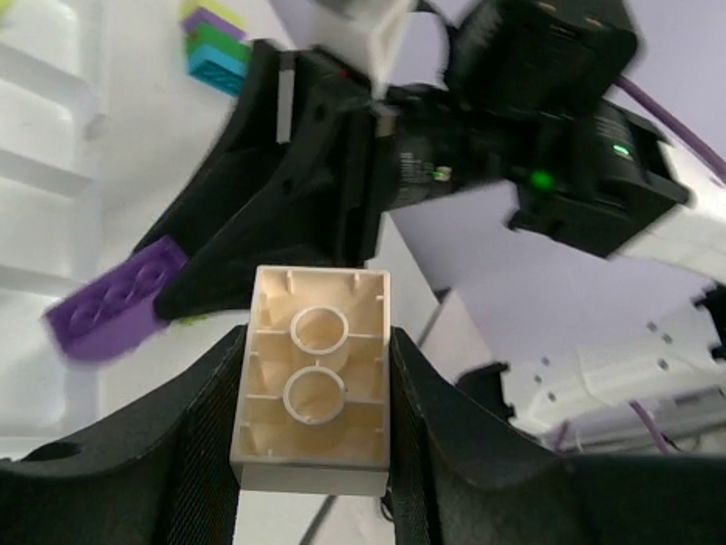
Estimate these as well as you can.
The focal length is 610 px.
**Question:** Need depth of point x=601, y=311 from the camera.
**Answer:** 85.7 cm.

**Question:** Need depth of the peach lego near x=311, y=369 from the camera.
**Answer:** 12.4 cm.

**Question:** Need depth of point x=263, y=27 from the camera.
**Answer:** 75.5 cm.

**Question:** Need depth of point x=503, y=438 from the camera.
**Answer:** 8.4 cm.

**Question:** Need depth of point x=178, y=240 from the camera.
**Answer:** 28.5 cm.

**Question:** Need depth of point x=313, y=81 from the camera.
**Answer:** 25.4 cm.

